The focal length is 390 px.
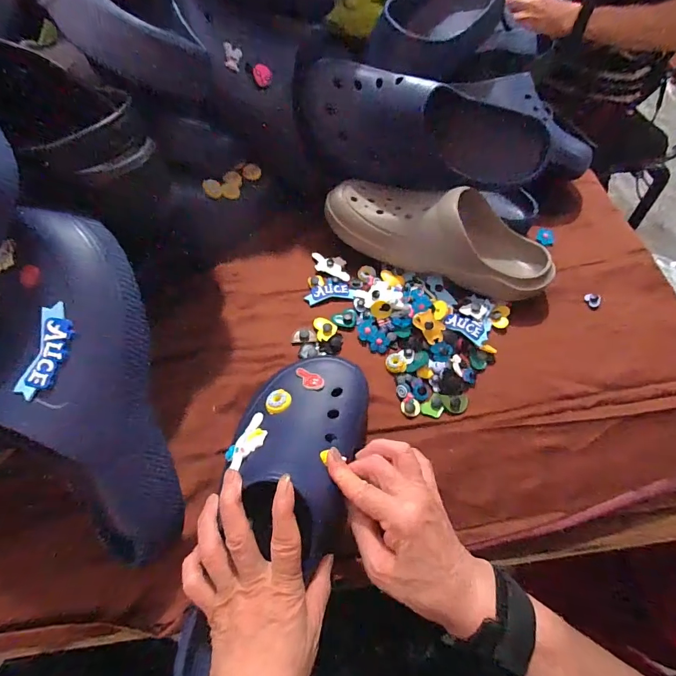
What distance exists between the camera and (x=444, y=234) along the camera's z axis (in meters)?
0.45

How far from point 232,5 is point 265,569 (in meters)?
0.53

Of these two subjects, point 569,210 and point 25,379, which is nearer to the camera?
point 25,379

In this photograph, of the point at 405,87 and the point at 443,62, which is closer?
the point at 405,87

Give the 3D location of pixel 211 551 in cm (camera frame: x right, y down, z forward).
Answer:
(-9.5, 16.0, 29.5)

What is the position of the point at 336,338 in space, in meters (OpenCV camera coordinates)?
(-0.002, 0.001, 0.466)

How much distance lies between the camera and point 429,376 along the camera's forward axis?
0.44 meters

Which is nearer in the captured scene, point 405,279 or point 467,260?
point 467,260

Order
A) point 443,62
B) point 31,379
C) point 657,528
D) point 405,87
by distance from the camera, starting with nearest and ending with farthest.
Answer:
1. point 31,379
2. point 657,528
3. point 405,87
4. point 443,62

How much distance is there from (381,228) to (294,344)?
0.17 m

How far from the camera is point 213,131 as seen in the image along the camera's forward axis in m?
0.45

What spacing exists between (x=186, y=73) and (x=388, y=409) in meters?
0.41

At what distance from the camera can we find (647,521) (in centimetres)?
36.9

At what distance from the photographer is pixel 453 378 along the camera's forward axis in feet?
1.45

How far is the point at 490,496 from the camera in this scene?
40.2 centimetres

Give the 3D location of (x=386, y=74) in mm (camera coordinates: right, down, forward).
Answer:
(54, -290, 435)

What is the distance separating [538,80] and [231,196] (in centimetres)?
70.5

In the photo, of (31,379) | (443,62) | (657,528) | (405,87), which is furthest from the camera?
(443,62)

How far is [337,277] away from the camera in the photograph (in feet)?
1.67

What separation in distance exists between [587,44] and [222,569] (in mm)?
1049

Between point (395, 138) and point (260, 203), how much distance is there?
7.32 inches

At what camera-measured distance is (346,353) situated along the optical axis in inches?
18.16

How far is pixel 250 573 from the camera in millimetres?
283
